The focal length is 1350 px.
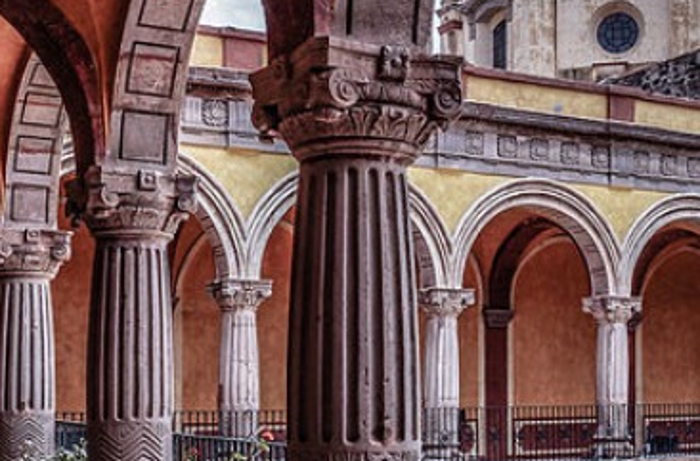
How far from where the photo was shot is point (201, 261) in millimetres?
21137

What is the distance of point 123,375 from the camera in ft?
26.4

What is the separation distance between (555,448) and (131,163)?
15.8m

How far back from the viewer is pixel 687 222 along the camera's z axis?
2096 centimetres

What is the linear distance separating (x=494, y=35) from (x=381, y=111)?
29.2 metres

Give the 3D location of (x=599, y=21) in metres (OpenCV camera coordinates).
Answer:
(5.84, -4.88, 31.42)

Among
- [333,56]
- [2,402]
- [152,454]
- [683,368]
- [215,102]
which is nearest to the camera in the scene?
[333,56]

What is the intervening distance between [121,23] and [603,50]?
24.3 m

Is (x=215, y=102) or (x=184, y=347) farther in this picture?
(x=184, y=347)

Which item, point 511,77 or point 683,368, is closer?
point 511,77

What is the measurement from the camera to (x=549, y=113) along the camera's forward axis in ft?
62.4

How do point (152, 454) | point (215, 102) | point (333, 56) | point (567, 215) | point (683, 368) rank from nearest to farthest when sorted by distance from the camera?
point (333, 56) → point (152, 454) → point (215, 102) → point (567, 215) → point (683, 368)

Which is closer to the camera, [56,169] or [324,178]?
[324,178]

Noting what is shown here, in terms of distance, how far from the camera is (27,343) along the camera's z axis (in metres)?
11.1

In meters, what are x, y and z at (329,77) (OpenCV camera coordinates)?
(-0.07, -0.57, 5.04)

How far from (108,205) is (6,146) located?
368cm

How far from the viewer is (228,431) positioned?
1596 cm

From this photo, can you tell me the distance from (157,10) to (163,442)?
8.55ft

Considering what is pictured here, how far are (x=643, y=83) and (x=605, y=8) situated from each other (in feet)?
14.8

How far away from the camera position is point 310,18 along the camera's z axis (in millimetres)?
5233

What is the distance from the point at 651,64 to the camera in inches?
1154

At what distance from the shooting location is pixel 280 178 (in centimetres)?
1683

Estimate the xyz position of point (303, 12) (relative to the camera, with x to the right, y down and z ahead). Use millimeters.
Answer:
(-184, -857, 5303)
